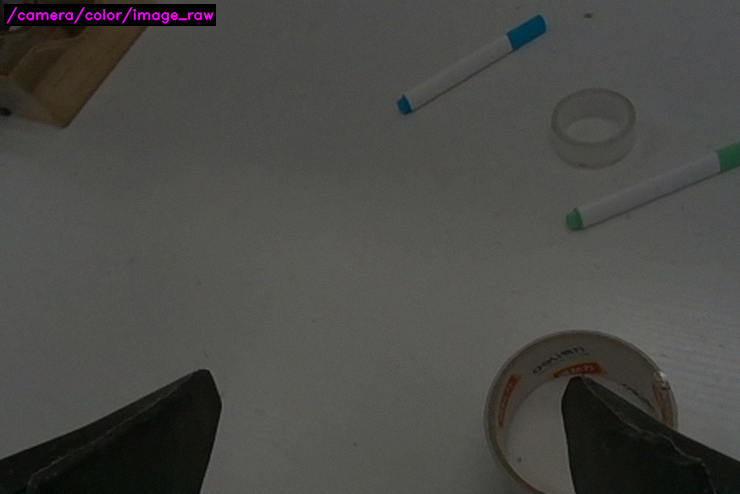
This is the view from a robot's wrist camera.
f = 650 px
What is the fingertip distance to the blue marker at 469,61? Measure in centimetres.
37.6
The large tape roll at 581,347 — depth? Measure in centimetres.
31.6
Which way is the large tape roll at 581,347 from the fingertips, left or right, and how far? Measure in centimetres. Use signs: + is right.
8.6
